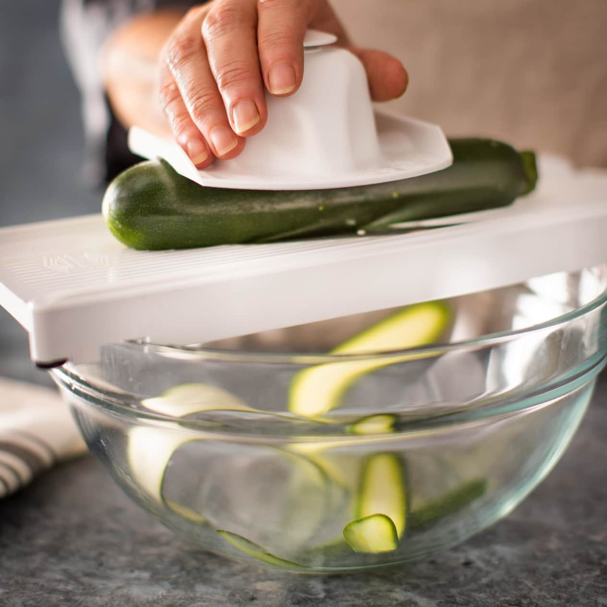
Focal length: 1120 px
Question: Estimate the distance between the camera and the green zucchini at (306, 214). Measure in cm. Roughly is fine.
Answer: 46

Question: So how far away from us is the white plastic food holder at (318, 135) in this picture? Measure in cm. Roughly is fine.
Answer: 46

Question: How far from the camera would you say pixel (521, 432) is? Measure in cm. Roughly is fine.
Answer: 45

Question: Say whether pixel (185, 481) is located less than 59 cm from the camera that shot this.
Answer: Yes

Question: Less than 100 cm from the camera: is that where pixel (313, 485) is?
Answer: Yes

